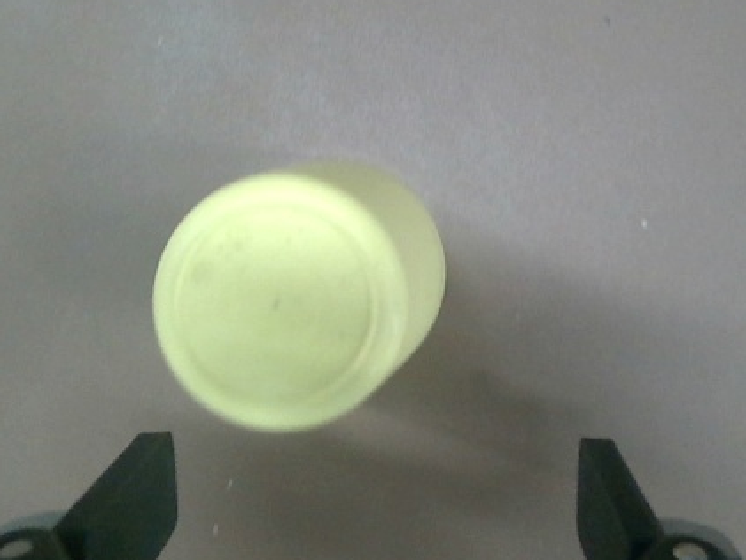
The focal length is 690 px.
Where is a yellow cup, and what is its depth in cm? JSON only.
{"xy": [296, 296], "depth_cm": 14.3}
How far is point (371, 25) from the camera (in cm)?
22.8
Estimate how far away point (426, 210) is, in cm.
22.7
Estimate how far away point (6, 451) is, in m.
0.227
